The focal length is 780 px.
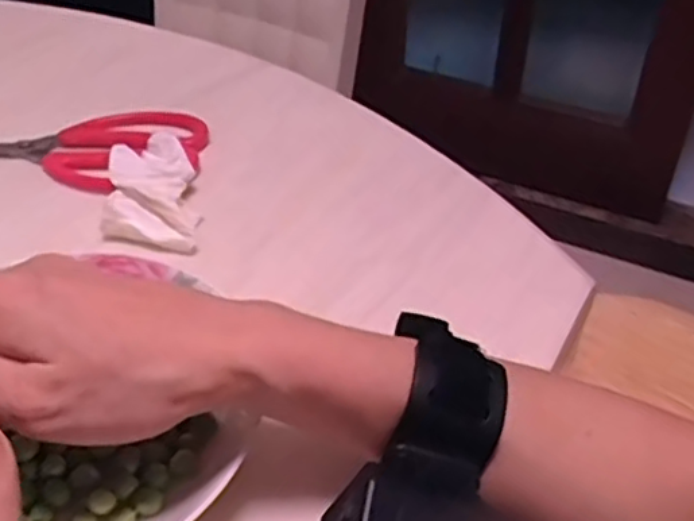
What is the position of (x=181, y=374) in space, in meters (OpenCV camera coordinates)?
(-0.055, 0.038, 0.258)

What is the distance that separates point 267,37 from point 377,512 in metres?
1.110

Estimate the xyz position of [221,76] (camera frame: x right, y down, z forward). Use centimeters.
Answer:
(-9.8, -14.3, 60.7)

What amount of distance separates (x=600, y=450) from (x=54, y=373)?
190mm

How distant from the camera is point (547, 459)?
27.8cm

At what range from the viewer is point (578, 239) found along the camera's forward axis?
1.891 meters

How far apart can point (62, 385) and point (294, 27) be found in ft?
3.441

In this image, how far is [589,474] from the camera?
0.910 ft

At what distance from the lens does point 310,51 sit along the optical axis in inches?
47.77

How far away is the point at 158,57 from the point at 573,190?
1.697 m

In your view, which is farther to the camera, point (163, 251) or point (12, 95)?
point (12, 95)

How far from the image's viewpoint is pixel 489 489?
0.278m

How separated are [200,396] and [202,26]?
45.48 inches

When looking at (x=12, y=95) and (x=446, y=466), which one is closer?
(x=446, y=466)

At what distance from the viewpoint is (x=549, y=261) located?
42.8 centimetres

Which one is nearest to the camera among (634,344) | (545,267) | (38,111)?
(545,267)

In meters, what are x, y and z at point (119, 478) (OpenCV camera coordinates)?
(-0.087, 0.083, 0.297)

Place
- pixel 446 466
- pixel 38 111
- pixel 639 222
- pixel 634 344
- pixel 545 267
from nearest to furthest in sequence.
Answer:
pixel 446 466 → pixel 545 267 → pixel 38 111 → pixel 634 344 → pixel 639 222

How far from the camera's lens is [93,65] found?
641 millimetres

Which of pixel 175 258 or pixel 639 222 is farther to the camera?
pixel 639 222

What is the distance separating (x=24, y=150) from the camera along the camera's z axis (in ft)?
1.689

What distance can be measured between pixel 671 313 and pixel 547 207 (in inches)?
43.64

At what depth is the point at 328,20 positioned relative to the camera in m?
1.171
